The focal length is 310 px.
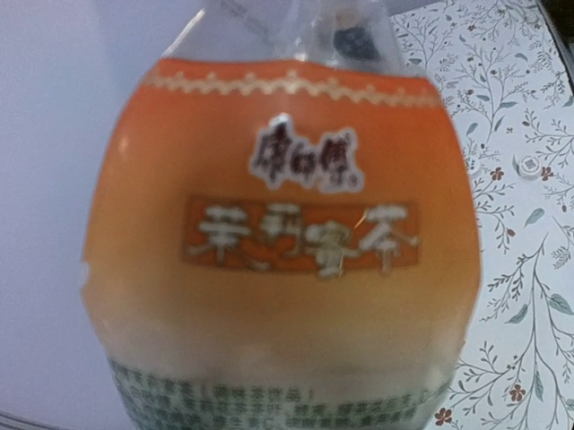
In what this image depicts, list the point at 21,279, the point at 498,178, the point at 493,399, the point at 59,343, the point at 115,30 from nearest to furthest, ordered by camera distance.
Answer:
1. the point at 493,399
2. the point at 498,178
3. the point at 21,279
4. the point at 59,343
5. the point at 115,30

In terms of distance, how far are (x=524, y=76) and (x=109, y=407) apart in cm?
99.6

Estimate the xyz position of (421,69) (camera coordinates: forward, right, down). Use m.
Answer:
(0.464, 0.241, -0.250)

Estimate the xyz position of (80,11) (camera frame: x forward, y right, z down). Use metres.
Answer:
(0.478, -0.458, -0.449)

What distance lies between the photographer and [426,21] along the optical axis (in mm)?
515

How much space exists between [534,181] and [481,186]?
0.07m

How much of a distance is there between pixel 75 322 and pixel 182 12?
30.92 inches

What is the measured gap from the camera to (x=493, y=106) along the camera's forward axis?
1.114ft

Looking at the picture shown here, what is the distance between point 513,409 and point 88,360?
71.1cm

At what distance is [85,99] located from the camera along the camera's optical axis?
515 mm

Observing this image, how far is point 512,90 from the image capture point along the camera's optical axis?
32.5cm

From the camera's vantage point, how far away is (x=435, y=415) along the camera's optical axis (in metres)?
0.23

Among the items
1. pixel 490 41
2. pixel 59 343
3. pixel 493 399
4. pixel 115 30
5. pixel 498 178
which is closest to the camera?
pixel 493 399

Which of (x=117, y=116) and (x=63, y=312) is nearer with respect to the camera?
(x=63, y=312)

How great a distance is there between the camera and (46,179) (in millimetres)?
466

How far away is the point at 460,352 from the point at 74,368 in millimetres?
680

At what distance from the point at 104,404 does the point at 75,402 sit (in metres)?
0.07

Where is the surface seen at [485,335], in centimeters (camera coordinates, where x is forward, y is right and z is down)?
(24.1, 19.9, 12.3)

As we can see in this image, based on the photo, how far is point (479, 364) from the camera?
0.23 metres

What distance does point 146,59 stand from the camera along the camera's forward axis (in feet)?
1.99

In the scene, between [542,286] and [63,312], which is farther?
[63,312]

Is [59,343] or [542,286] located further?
[59,343]

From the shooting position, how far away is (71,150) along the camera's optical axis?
0.50 m
